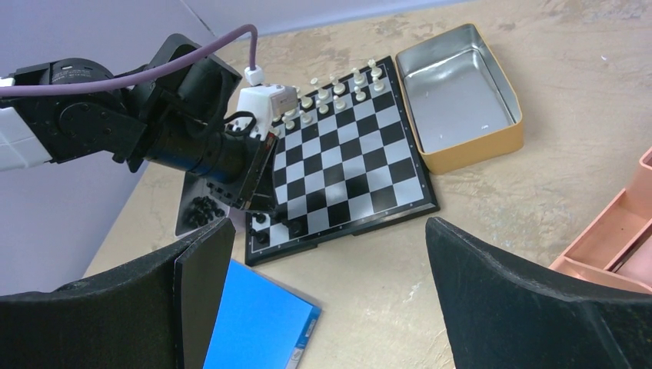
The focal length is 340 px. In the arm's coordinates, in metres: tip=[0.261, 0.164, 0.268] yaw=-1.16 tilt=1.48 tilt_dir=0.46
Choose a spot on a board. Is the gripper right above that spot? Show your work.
Board: pixel (351, 178)
Where the gripper would land: (447, 323)
Error right in the image ≈ -0.089 m
Error up in the image ≈ 0.193 m
Image right, in the arm's axes = (cos(yaw), sin(yaw)) = (cos(-1.16), sin(-1.16)) = (0.399, -0.917)
Image up, in the arm's axes = (-sin(yaw), cos(yaw)) = (0.917, 0.399)
Move = error right * image right + error up * image up = -0.089 * (0.399, -0.917) + 0.193 * (0.917, 0.399) = (0.141, 0.159) m
Target = tip + move = (0.261, 0.164) + (0.141, 0.159) = (0.402, 0.323) m
Distance to move = sqrt(0.141^2 + 0.159^2) = 0.213 m
Lined up (within 0.02 m)? 0.213 >= 0.02, so no
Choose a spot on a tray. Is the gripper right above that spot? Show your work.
Tray: pixel (463, 107)
Where the gripper would land: (447, 323)
Error right in the image ≈ 0.071 m
Error up in the image ≈ 0.266 m
Image right, in the arm's axes = (cos(yaw), sin(yaw)) = (cos(-1.16), sin(-1.16)) = (0.399, -0.917)
Image up, in the arm's axes = (-sin(yaw), cos(yaw)) = (0.917, 0.399)
Move = error right * image right + error up * image up = 0.071 * (0.399, -0.917) + 0.266 * (0.917, 0.399) = (0.272, 0.041) m
Target = tip + move = (0.261, 0.164) + (0.272, 0.041) = (0.533, 0.205) m
Distance to move = sqrt(0.272^2 + 0.041^2) = 0.275 m
Lined up (within 0.02 m)? 0.275 >= 0.02, so no
